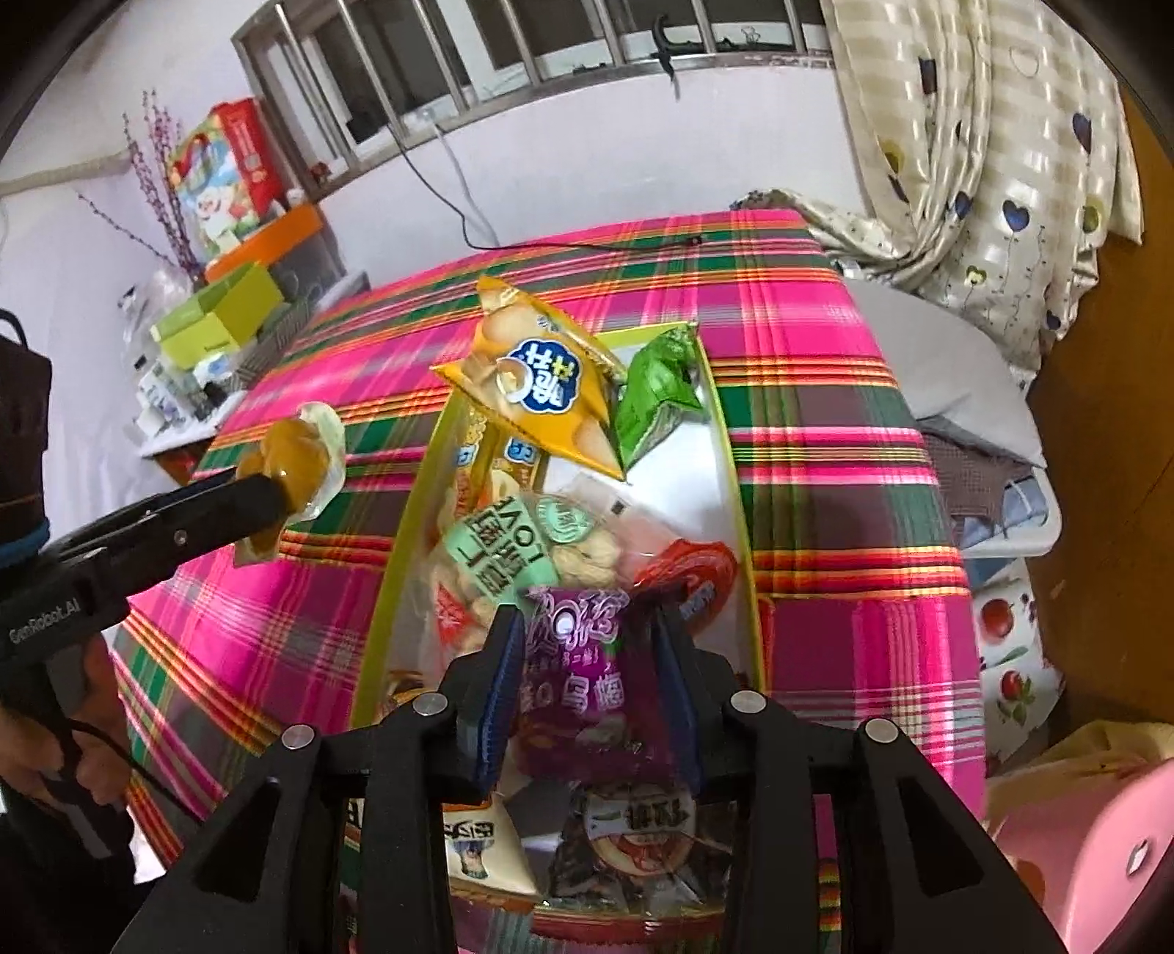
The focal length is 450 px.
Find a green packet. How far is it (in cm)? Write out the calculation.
Location: (658, 398)
Edges: (619, 401), (694, 393)
Size in pixels = √((694 - 619)² + (401 - 393)²) = 75 px
Real size ≈ 3.8 cm
Distance = focal length × real size / size in pixels = 450 × 3.8 / 75 = 22.8 cm
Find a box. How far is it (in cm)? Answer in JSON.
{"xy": [221, 316], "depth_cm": 51.4}
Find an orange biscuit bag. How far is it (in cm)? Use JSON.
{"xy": [536, 372], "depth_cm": 19.9}
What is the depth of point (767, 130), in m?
0.473
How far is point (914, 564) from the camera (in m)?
0.158
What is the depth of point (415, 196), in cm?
68.2
